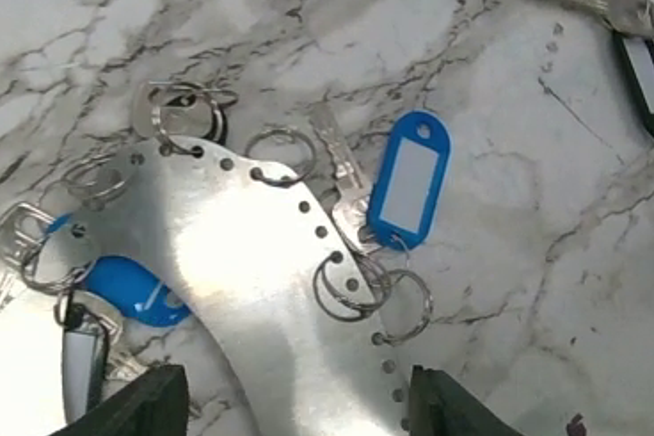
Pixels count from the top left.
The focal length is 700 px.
Q: Check whether the blue-tagged key at (407, 185) measures more than 0.9cm from side to side.
A: yep
Q: The blue-tagged key at (407, 185) length?
A: about 4.8cm
